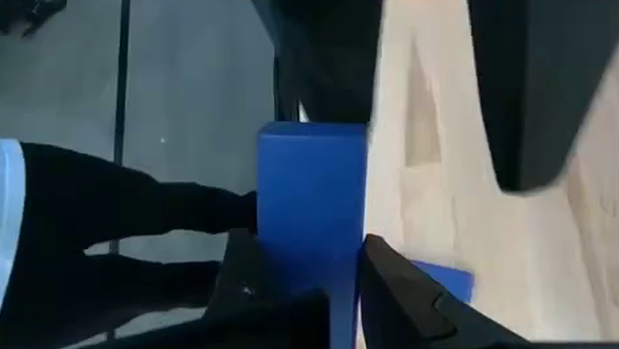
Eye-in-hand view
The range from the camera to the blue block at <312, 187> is 3.8 inches.
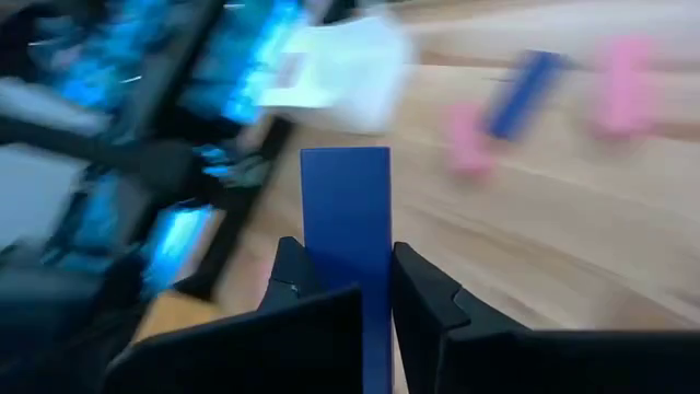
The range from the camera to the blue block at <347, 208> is 3.9 inches.
